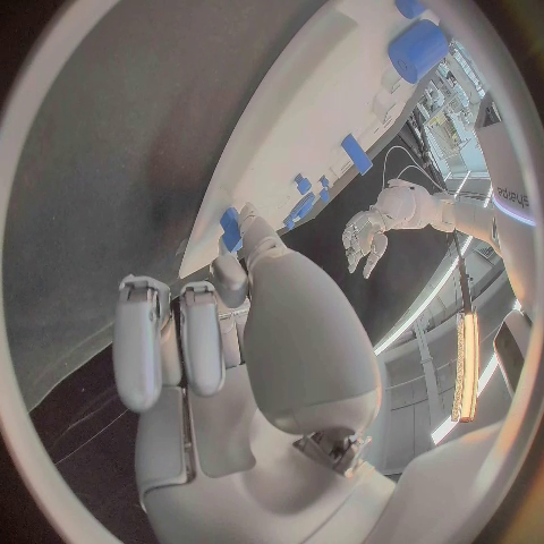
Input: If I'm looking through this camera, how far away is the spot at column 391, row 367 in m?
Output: About 1.857 m.
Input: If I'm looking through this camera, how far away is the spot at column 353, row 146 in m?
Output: About 0.123 m.
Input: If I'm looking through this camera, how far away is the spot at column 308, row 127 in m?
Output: About 0.078 m.
